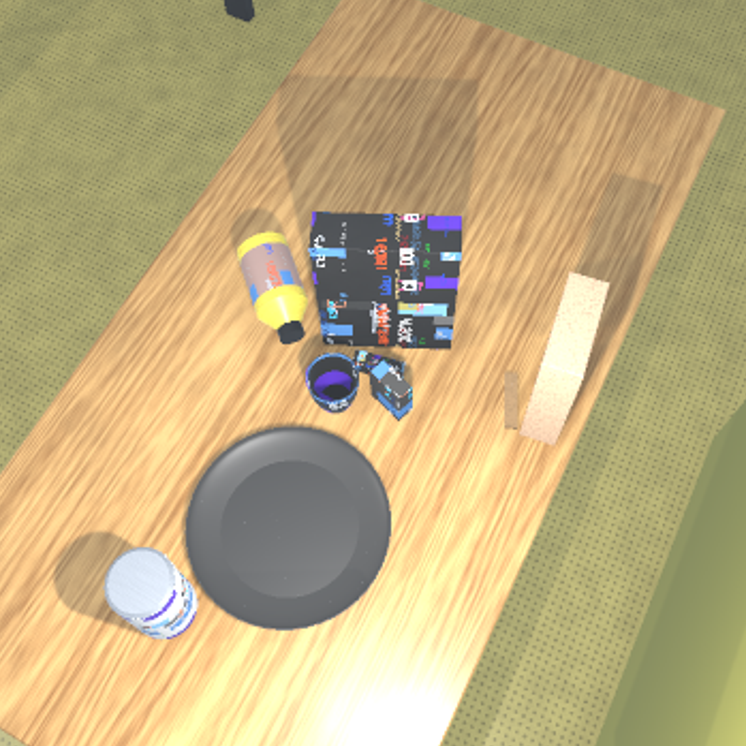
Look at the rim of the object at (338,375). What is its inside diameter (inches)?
2.2
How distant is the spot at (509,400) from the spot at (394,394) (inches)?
5.6
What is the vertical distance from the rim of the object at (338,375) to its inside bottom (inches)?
2.4
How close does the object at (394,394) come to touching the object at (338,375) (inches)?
0.4
